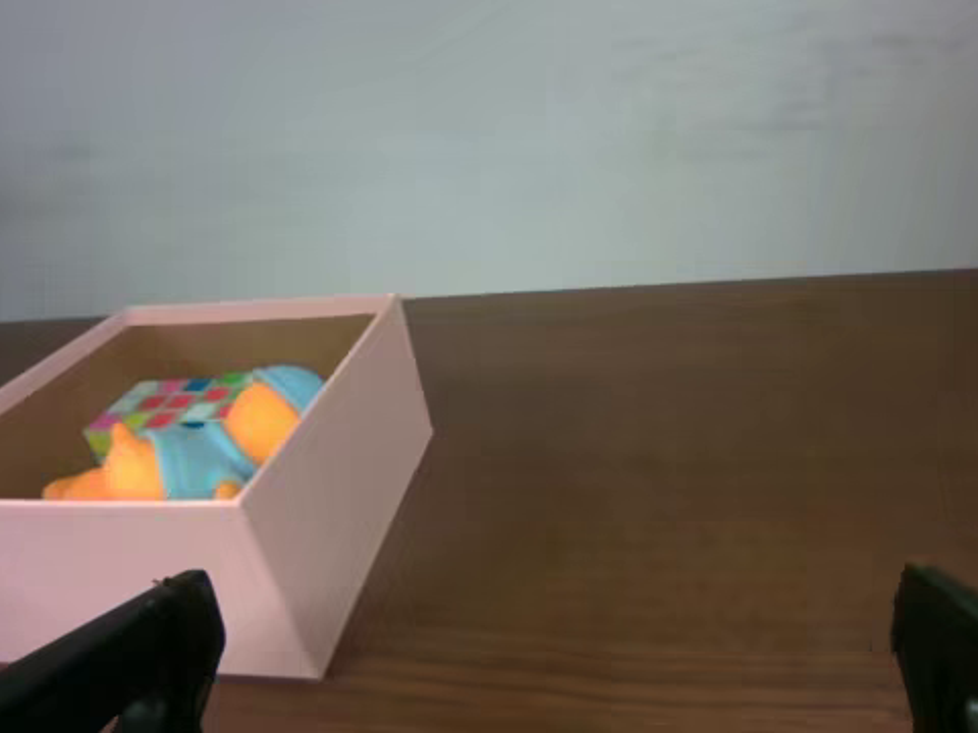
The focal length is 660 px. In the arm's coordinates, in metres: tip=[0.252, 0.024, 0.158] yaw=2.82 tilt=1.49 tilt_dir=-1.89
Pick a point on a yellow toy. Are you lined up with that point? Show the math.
Yellow toy: pixel (176, 461)
Spot straight below the gripper: below the picture
Offset right in the picture ≈ -0.161 m
Offset up in the picture ≈ 0.154 m
Picture right, in the arm's axes = (cos(yaw), sin(yaw)) = (cos(2.82), sin(2.82)) = (-0.949, 0.316)
Picture up, in the arm's axes = (-sin(yaw), cos(yaw)) = (-0.316, -0.949)
Move = offset right * picture right + offset up * picture up = -0.161 * (-0.949, 0.316) + 0.154 * (-0.316, -0.949) = (0.104, -0.197) m
Target = tip + move = (0.252, 0.024) + (0.104, -0.197) = (0.356, -0.173) m
Length of the move = sqrt(0.104^2 + (-0.197)^2) = 0.223 m
Lined up (within 0.02 m)? 0.223 >= 0.02, so no
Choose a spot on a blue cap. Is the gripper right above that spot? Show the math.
Blue cap: pixel (290, 379)
Spot straight below the gripper: below the picture
Offset right in the picture ≈ -0.127 m
Offset up in the picture ≈ 0.204 m
Picture right, in the arm's axes = (cos(yaw), sin(yaw)) = (cos(2.82), sin(2.82)) = (-0.949, 0.316)
Picture up, in the arm's axes = (-sin(yaw), cos(yaw)) = (-0.316, -0.949)
Move = offset right * picture right + offset up * picture up = -0.127 * (-0.949, 0.316) + 0.204 * (-0.316, -0.949) = (0.056, -0.234) m
Target = tip + move = (0.252, 0.024) + (0.056, -0.234) = (0.308, -0.210) m
Length of the move = sqrt(0.056^2 + (-0.234)^2) = 0.241 m
Lined up (within 0.02 m)? 0.241 >= 0.02, so no
